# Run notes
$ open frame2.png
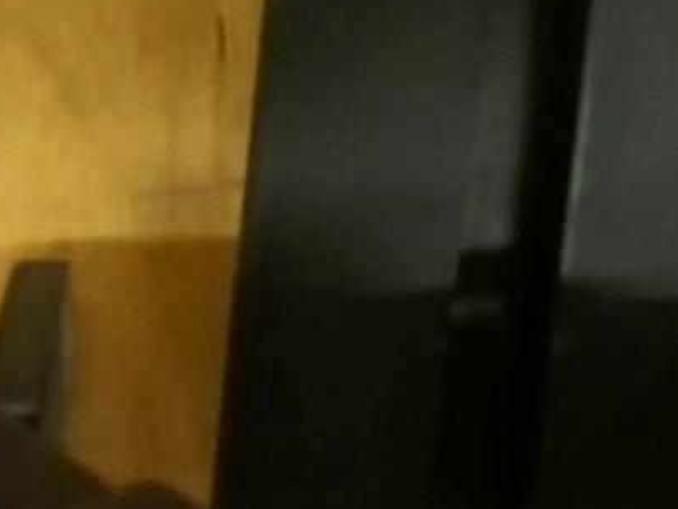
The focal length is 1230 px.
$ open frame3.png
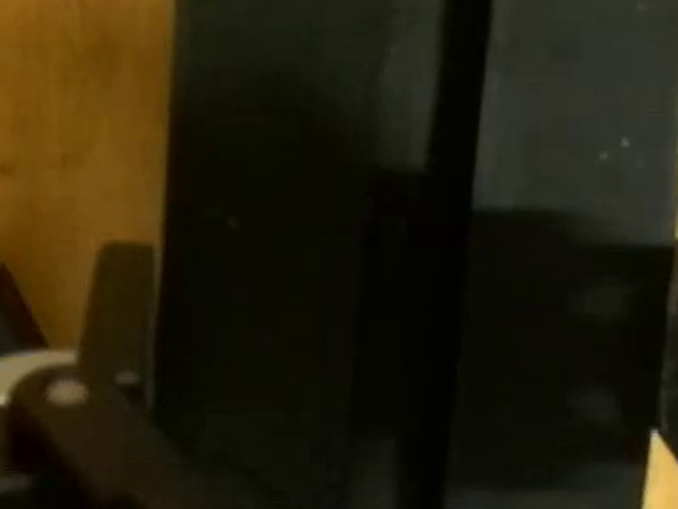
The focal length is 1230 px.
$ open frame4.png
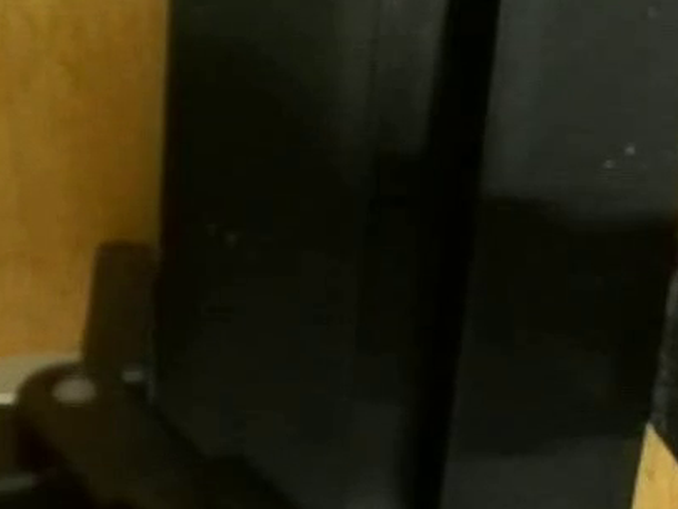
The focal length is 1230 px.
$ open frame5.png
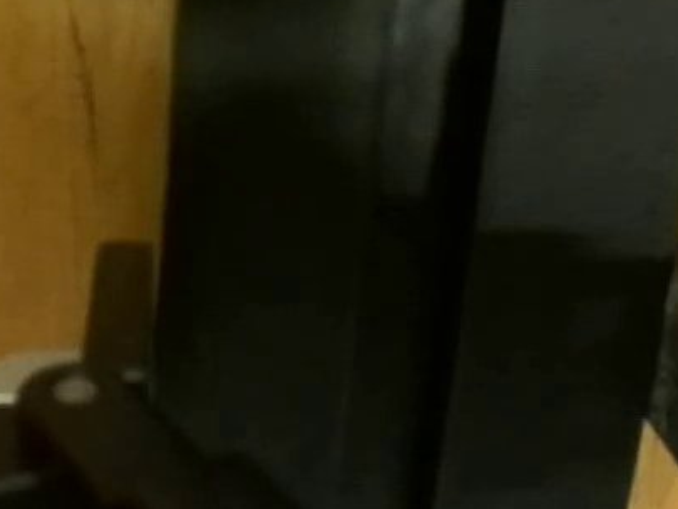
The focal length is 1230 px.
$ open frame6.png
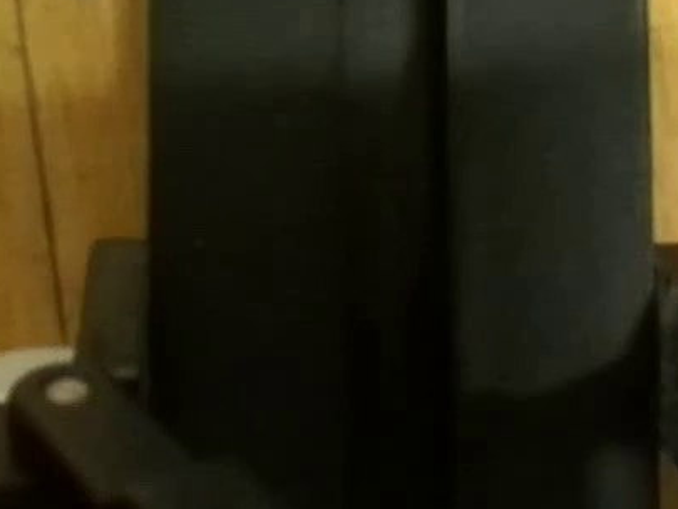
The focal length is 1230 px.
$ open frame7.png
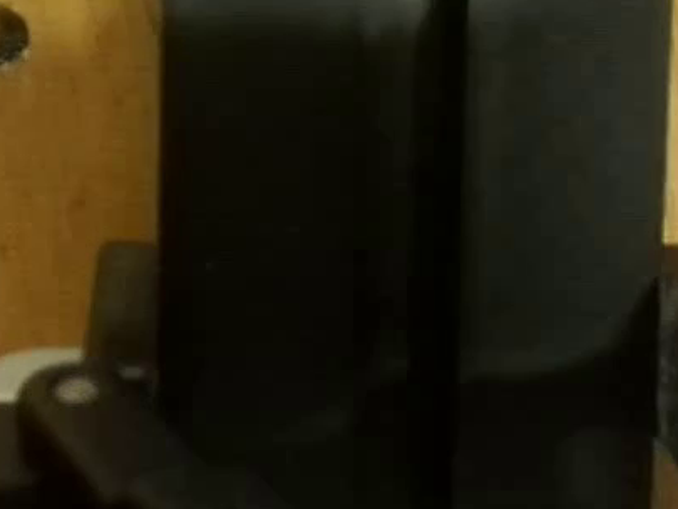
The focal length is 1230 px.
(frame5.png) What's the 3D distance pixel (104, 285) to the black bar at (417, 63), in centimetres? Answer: 4.4 cm
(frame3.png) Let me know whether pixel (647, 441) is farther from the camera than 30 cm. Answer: no
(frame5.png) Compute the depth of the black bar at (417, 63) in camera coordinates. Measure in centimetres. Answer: 14.1 cm
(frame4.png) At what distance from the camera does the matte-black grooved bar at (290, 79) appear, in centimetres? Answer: 14.1 cm
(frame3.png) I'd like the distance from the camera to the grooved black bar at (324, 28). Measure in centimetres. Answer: 14.8 cm
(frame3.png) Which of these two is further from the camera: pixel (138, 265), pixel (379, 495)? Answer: pixel (379, 495)
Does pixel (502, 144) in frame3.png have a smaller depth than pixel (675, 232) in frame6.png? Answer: yes
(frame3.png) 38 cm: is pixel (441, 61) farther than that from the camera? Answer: no
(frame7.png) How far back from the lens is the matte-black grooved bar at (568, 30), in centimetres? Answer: 15.4 cm
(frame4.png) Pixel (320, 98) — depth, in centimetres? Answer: 14.2 cm
